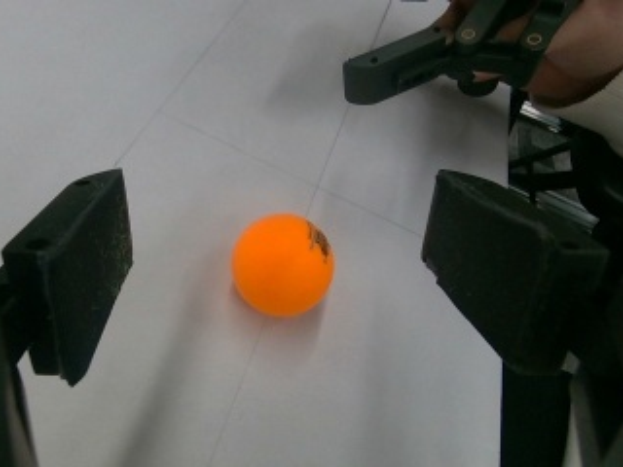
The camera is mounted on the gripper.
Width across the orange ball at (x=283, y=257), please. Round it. 4 centimetres
